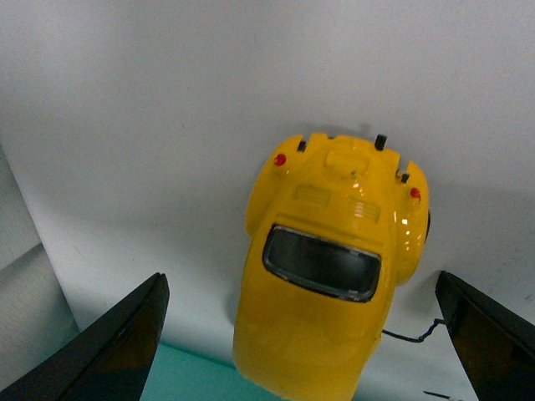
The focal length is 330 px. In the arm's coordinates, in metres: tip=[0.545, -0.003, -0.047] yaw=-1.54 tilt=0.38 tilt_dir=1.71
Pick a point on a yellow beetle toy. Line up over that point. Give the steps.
Yellow beetle toy: pixel (331, 276)
Going straight down, the gripper lands at: (296, 275)
Offset right in the picture: about 0.012 m
Offset up in the picture: about 0.019 m
Picture right, in the arm's axes = (cos(yaw), sin(yaw)) = (cos(-1.54), sin(-1.54)) = (0.031, -1.000)
Picture up, in the arm's axes = (-sin(yaw), cos(yaw)) = (1.000, 0.031)
Move = offset right * picture right + offset up * picture up = 0.012 * (0.031, -1.000) + 0.019 * (1.000, 0.031) = (0.019, -0.011) m
New position = tip + move = (0.545, -0.003) + (0.019, -0.011) = (0.564, -0.014) m
Distance to move = sqrt(0.019^2 + (-0.011)^2) = 0.022 m
Lined up before the move (within 0.02 m)? 0.022 >= 0.02, so no
